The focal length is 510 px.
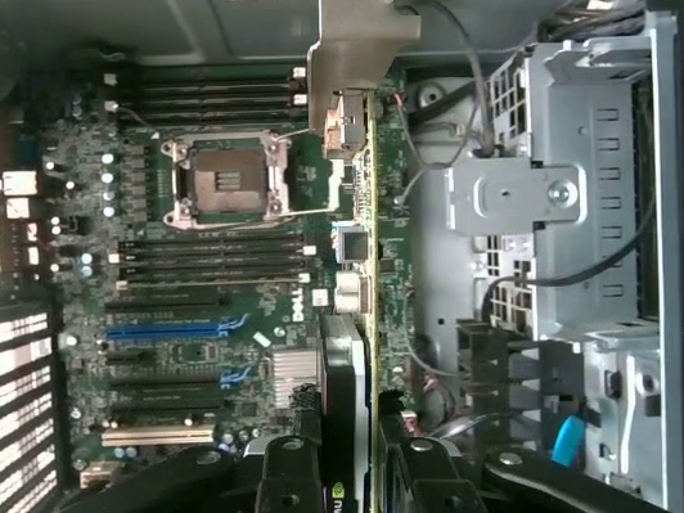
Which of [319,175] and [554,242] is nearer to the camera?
[554,242]

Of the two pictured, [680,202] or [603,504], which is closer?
[603,504]

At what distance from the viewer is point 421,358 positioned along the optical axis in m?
0.415

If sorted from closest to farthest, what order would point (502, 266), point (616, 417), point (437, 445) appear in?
1. point (437, 445)
2. point (616, 417)
3. point (502, 266)

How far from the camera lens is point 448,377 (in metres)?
0.413

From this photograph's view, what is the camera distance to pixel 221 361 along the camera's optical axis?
0.400 meters

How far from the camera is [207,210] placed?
39.5 centimetres

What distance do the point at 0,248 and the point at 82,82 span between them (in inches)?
5.61

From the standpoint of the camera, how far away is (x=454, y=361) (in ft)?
1.383

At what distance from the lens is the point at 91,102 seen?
0.389 meters

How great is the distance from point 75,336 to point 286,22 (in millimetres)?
286

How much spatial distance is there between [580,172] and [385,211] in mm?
142

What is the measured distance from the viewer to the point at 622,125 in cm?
33.5

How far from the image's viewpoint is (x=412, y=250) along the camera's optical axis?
1.383 feet

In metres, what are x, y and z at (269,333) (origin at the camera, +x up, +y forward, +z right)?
(-0.062, 0.402, -0.058)

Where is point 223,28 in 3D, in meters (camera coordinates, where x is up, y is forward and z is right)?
(0.155, 0.339, -0.081)

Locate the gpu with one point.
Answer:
(363, 266)
